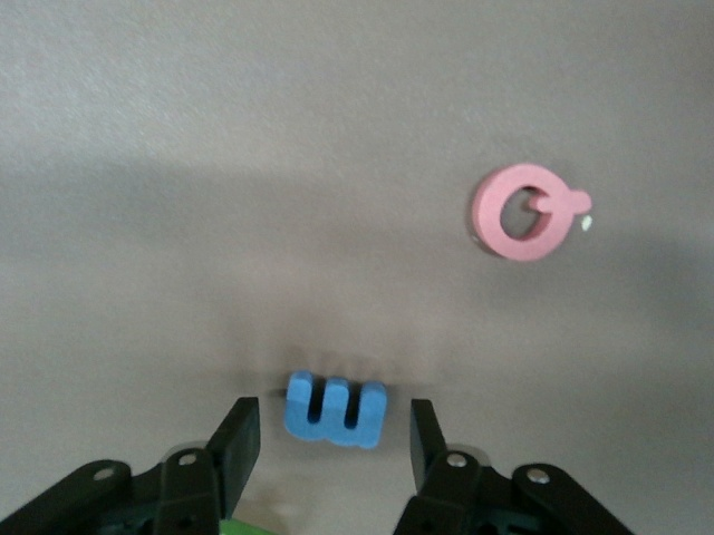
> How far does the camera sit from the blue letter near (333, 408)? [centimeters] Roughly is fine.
15 centimeters
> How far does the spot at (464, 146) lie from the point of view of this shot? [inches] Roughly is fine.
6 inches
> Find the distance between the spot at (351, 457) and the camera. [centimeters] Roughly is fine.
17 centimeters
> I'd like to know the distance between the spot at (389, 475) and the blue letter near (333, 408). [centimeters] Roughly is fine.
4 centimeters
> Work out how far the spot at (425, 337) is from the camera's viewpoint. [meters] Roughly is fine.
0.16 meters
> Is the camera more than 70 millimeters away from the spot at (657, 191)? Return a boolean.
true
